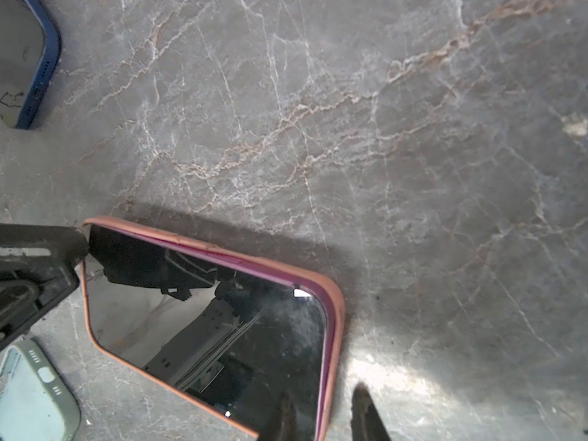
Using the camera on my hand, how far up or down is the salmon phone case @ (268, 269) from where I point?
Up by 1.7 cm
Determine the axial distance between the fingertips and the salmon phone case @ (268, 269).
Approx. 4.6 cm
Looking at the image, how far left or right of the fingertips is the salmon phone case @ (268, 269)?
Left by 2.0 cm
